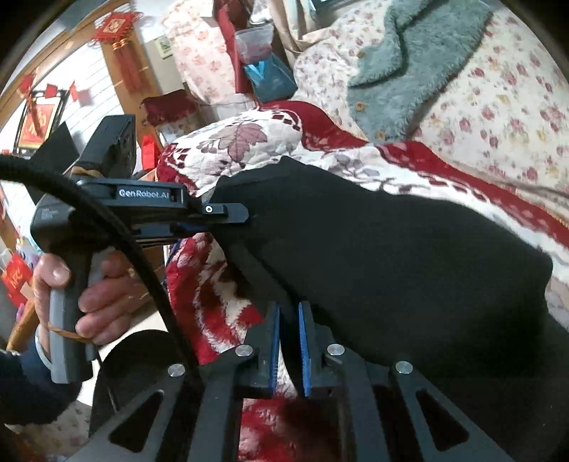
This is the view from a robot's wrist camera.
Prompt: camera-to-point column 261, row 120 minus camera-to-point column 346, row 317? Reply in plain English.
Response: My estimate is 39.8 centimeters.

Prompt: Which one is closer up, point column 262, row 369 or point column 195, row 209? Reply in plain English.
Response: Point column 262, row 369 is closer.

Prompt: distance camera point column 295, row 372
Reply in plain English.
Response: It's about 10.7 centimeters away.

